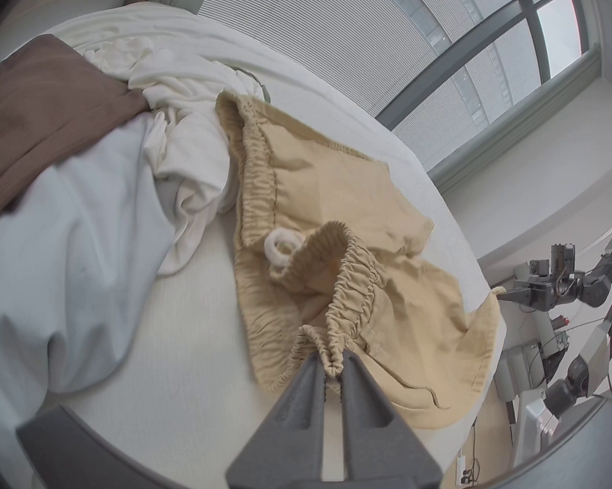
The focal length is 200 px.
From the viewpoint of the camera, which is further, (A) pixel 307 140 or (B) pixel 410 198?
(B) pixel 410 198

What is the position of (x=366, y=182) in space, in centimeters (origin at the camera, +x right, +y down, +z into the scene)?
(10.9, -11.4, 34.0)

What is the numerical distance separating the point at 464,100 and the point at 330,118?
141.8cm

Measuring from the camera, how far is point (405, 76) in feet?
3.195

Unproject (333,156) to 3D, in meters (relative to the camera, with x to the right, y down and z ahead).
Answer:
(0.043, -0.144, 0.306)

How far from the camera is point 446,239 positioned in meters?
0.563

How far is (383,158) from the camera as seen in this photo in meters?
0.562

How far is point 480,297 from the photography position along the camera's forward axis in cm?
53.9

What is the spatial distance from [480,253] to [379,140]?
154.3 cm

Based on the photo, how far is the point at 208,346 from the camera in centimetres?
11.1

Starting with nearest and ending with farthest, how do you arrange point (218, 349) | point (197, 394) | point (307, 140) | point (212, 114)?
point (197, 394) < point (218, 349) < point (212, 114) < point (307, 140)

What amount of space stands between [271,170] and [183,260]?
0.096 m

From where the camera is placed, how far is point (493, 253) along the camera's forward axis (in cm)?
135.1

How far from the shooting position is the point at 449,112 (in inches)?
42.41

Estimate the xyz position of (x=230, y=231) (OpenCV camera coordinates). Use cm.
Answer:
(-6.4, -1.1, 16.4)

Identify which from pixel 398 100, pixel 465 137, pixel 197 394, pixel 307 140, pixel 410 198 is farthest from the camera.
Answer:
pixel 465 137

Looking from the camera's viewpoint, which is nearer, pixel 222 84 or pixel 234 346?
pixel 234 346

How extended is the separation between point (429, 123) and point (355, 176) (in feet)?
4.723

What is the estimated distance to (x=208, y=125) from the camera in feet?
0.436

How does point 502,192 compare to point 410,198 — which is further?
point 502,192

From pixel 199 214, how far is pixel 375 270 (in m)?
0.125

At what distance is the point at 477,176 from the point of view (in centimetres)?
139.7

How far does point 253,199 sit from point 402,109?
1.462 metres
